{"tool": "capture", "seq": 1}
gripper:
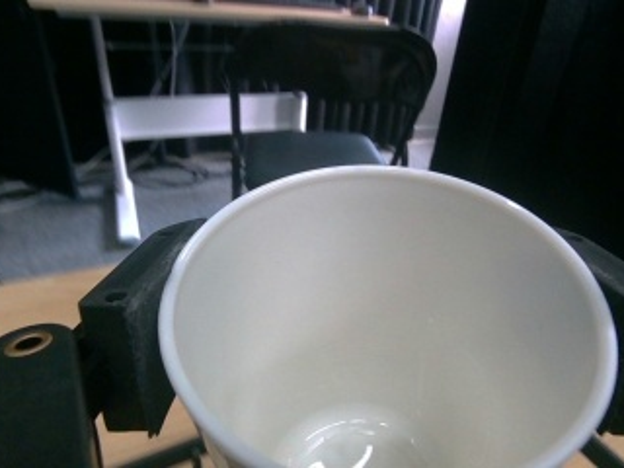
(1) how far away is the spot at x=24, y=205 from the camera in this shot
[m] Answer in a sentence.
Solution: Its depth is about 1.64 m.
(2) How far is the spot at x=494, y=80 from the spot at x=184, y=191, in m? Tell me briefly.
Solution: Roughly 1.26 m.
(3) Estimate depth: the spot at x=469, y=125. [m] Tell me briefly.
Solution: Somewhere near 1.29 m.
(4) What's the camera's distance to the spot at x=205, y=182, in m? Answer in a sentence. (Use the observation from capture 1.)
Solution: The depth is 1.91 m.
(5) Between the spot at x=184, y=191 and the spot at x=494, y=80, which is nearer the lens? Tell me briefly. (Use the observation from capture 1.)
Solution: The spot at x=494, y=80.
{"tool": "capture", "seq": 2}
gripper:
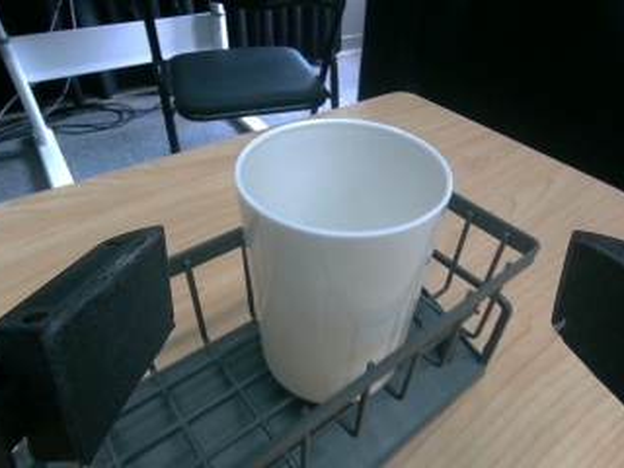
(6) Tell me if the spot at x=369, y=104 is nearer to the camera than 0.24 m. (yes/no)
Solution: No
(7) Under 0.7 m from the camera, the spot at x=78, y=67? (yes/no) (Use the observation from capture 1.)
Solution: No
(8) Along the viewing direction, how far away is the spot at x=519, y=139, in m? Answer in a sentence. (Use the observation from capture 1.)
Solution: Its depth is about 1.28 m.
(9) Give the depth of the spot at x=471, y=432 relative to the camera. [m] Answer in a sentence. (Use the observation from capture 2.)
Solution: I'd say 0.22 m.
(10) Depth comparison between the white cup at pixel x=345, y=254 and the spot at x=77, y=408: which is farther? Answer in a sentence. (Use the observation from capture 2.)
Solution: I'd go with the white cup at pixel x=345, y=254.
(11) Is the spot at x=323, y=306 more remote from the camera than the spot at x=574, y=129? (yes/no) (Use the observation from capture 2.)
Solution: No
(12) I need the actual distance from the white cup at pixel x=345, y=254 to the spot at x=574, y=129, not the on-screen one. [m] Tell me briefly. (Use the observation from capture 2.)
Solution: roughly 1.26 m
